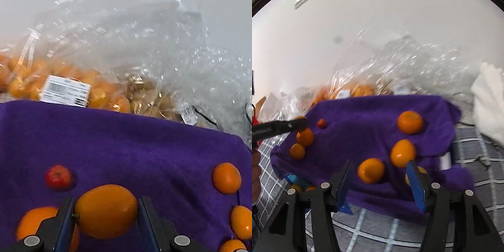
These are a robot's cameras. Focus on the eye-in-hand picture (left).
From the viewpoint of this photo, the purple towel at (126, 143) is 0.23 meters away.
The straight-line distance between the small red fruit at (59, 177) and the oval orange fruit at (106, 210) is 0.08 meters.
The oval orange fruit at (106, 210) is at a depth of 0.10 meters.
